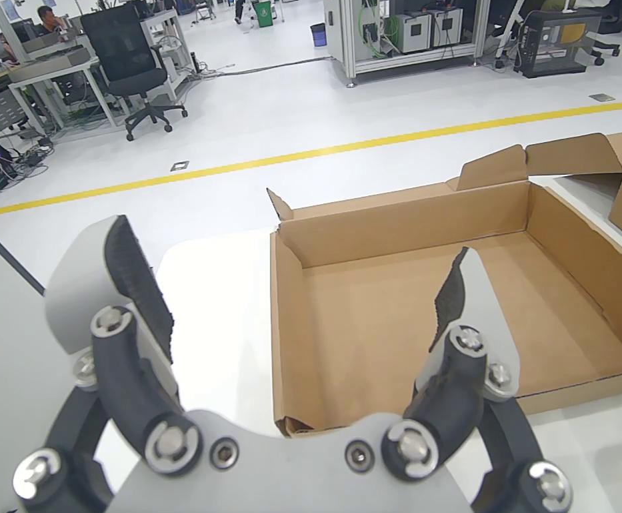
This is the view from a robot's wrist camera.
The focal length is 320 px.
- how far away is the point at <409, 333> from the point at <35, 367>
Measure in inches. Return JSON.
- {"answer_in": 23.0}
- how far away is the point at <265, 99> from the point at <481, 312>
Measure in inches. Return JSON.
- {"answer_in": 127.6}
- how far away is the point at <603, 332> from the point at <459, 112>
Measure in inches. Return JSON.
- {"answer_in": 91.9}
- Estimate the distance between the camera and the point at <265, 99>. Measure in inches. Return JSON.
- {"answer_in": 114.9}
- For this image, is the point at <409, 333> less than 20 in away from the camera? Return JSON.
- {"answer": true}
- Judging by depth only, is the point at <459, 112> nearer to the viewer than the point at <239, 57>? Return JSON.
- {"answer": true}
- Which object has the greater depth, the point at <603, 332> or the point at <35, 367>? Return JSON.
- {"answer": "point at <35, 367>"}
